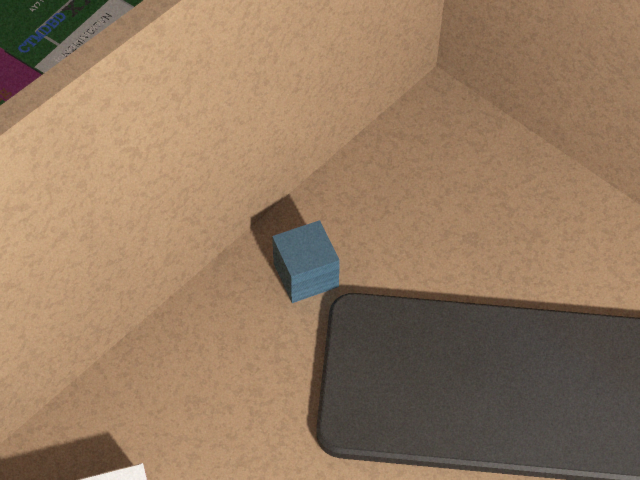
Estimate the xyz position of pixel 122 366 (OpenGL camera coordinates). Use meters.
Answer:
(-0.084, -0.054, -0.566)

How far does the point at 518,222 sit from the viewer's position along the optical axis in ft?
2.00

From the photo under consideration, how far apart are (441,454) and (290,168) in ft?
0.49

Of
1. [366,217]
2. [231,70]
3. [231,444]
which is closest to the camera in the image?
[231,70]

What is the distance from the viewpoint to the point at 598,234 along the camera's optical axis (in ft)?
1.98

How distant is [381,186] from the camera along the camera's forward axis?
2.030 feet

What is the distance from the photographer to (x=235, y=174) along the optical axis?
564 mm

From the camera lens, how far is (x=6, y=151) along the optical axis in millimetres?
431

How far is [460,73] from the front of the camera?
25.53 inches

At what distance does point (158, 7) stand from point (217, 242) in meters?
0.16

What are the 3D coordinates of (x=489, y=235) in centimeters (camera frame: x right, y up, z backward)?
(7.7, 0.2, -60.4)

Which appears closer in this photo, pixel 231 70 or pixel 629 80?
pixel 231 70

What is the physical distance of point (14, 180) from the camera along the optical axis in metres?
0.44

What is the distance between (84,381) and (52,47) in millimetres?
1035

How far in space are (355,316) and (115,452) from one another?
0.12 meters

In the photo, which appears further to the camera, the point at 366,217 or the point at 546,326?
the point at 366,217

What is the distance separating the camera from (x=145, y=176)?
1.666 ft
